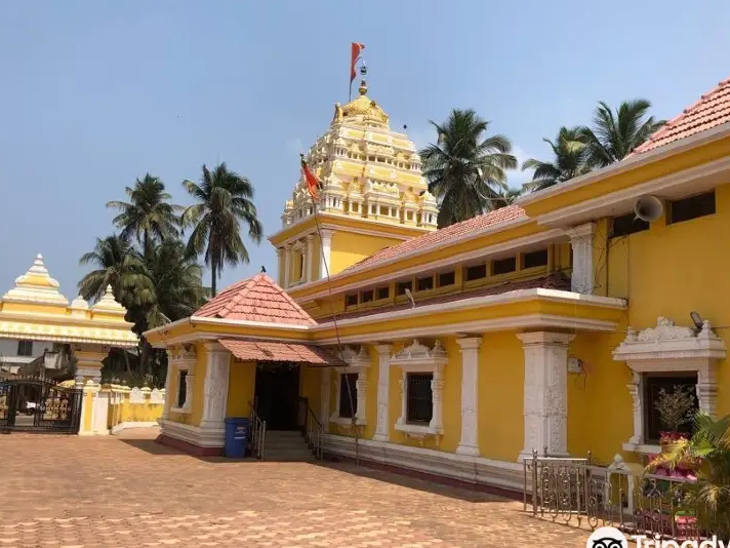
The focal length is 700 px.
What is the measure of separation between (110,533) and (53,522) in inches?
36.4

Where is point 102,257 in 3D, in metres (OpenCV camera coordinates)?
(-14.82, -0.95, 39.01)

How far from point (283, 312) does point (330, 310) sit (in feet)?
13.7

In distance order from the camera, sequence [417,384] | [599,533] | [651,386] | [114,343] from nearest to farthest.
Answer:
[599,533], [651,386], [417,384], [114,343]

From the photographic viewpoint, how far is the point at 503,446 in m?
11.3

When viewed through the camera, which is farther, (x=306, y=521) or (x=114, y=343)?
(x=114, y=343)

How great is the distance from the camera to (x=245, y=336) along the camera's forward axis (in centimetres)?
1632

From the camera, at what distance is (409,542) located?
7341 mm

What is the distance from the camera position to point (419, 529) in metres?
8.09

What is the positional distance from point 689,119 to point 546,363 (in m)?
4.36

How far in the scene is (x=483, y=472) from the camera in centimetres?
1148

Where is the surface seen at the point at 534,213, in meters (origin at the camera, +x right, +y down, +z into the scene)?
(2.97, -1.05, 12.24)

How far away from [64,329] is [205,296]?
17.4 m

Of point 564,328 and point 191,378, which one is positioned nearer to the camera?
point 564,328

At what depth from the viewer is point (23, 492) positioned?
9.95 m

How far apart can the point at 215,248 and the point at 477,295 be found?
25733mm

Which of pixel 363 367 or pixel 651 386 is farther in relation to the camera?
pixel 363 367

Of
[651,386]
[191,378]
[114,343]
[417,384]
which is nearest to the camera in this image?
[651,386]

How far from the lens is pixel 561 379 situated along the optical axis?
1077cm

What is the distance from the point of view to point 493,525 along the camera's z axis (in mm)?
8465

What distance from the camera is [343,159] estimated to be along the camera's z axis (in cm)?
2480

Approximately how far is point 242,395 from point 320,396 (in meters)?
1.99

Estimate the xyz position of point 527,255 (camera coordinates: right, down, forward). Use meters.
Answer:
(3.22, -0.37, 13.84)
